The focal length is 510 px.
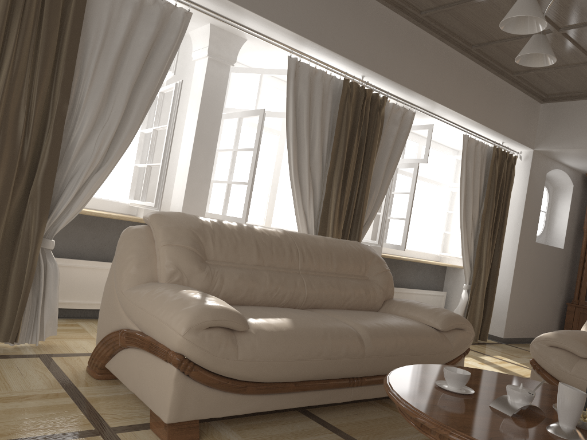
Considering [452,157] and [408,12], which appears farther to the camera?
[452,157]

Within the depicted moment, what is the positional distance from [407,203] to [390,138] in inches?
68.9

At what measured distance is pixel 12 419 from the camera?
1974mm

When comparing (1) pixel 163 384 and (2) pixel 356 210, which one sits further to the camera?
(2) pixel 356 210

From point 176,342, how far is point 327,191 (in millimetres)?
2389

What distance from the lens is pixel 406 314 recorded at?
3304mm

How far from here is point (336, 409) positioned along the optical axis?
8.87 feet

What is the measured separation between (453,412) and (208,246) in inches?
59.0

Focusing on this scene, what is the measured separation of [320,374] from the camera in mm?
2417

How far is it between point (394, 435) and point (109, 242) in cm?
249

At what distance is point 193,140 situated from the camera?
3820 mm

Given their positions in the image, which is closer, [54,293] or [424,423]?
[424,423]

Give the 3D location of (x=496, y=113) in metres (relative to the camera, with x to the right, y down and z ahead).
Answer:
(2.15, -1.13, 5.40)

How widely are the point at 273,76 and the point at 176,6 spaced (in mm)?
1645

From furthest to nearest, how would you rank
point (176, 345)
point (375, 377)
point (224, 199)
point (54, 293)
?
point (224, 199), point (54, 293), point (375, 377), point (176, 345)

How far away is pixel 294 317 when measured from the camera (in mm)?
2528

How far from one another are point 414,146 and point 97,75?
4208 mm

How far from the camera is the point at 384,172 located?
461 cm

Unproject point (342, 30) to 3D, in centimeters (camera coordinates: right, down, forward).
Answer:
(38, -147, 393)

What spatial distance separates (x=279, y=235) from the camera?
123 inches

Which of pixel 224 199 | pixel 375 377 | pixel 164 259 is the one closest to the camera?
pixel 164 259

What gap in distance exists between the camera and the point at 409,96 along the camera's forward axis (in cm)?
471

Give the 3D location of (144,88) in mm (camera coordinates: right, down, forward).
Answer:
(-933, -822, 3177)
